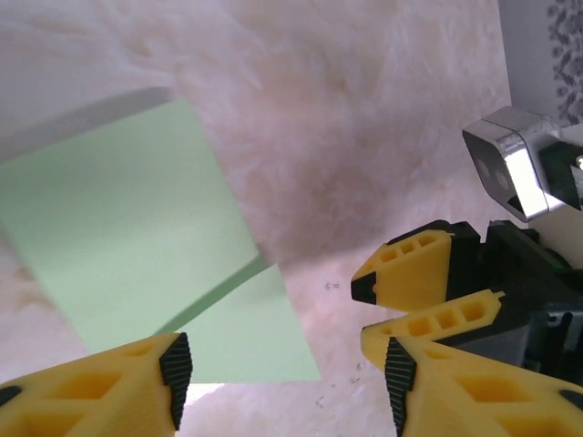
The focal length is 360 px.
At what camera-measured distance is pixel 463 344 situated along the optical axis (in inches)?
5.47

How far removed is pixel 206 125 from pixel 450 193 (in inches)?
11.35

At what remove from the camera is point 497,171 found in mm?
155

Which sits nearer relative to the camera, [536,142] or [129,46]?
[536,142]

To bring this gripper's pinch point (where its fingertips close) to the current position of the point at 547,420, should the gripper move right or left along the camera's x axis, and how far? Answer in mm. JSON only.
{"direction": "right", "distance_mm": 42}

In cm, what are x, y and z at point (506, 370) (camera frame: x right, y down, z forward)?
(4.4, 3.0, 7.0)

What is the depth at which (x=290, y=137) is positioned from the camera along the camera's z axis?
24.0cm

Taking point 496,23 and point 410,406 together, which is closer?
point 410,406

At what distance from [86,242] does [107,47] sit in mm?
93

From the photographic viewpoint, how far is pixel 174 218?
18.6 cm

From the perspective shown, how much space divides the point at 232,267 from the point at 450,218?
0.891 feet

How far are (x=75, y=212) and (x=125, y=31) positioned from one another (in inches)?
3.63

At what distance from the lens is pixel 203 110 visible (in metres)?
0.20

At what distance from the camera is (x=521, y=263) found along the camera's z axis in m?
0.17

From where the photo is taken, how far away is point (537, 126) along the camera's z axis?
13.7 cm

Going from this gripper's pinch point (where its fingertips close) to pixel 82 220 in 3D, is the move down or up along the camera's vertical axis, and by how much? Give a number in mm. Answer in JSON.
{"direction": "up", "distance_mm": 35}

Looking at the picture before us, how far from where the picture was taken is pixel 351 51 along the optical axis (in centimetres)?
28.6

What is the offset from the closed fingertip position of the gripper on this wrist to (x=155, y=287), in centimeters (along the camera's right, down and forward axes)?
(-6.5, -0.2, 8.4)

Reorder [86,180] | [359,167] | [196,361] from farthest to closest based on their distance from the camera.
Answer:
[359,167] > [196,361] > [86,180]

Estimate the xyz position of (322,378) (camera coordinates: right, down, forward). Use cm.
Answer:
(2.5, 10.9, 24.8)

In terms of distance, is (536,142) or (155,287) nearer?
(536,142)

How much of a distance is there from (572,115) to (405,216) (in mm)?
418

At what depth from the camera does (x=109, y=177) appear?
166 mm

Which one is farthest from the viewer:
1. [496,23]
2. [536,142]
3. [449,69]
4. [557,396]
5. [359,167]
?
[496,23]

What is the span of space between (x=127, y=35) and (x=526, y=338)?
0.22 metres

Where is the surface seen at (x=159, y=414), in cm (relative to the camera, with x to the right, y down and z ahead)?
(-2.7, 4.2, 7.6)

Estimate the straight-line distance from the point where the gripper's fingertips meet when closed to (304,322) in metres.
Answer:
0.15
